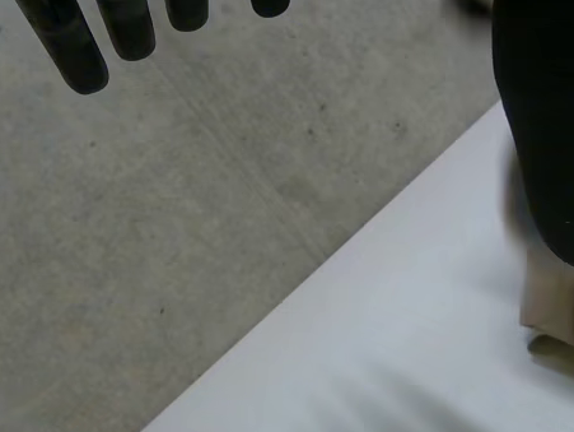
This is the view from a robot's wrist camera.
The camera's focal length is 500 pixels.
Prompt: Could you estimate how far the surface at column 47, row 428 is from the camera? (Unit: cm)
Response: 61.8 centimetres

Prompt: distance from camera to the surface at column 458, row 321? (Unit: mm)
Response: 383 millimetres

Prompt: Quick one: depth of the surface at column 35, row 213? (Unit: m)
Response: 0.604 metres

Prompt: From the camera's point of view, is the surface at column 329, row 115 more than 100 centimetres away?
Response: no

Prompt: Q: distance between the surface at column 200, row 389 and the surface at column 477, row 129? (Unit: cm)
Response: 53.0 centimetres

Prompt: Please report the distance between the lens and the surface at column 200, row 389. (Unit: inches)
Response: 24.5 inches

